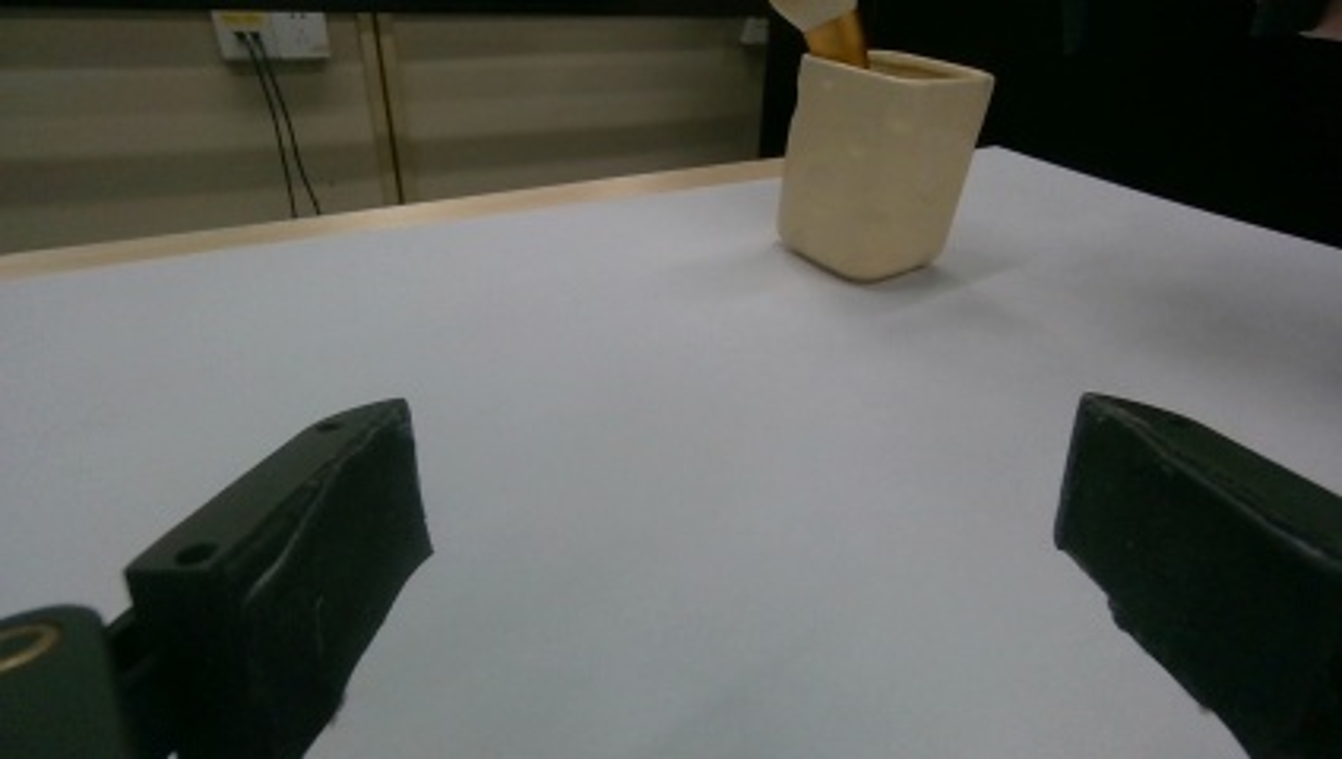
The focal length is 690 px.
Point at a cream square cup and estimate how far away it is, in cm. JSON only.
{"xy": [887, 118], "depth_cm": 33.2}
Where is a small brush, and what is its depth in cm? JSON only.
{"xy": [840, 39], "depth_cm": 34.9}
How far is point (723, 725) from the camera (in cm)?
16.7
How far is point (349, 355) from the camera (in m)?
0.290
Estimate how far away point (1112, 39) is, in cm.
91.2
